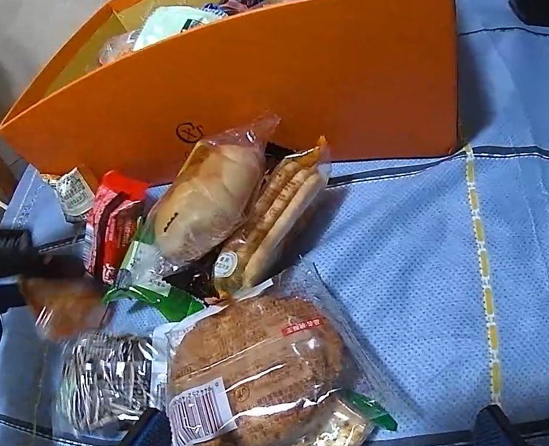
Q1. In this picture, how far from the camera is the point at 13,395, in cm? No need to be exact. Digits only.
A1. 25

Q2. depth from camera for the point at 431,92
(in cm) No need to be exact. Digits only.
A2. 18

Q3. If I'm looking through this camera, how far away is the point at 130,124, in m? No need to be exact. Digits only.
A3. 0.24

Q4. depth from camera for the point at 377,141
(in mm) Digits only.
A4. 224

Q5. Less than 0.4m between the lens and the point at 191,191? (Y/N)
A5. Y

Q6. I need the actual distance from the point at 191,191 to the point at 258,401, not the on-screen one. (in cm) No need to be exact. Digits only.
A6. 11

